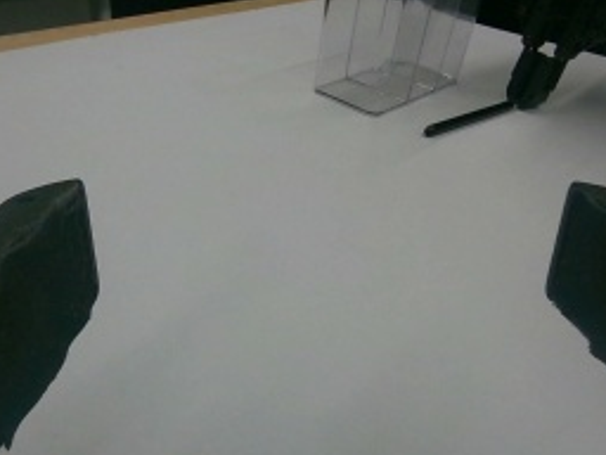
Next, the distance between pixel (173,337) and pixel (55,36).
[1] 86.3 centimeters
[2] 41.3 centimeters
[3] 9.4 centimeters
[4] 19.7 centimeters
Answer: [2] 41.3 centimeters
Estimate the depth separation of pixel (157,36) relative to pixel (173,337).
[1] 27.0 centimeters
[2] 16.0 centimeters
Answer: [1] 27.0 centimeters
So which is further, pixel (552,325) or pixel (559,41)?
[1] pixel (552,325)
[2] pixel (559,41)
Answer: [2] pixel (559,41)
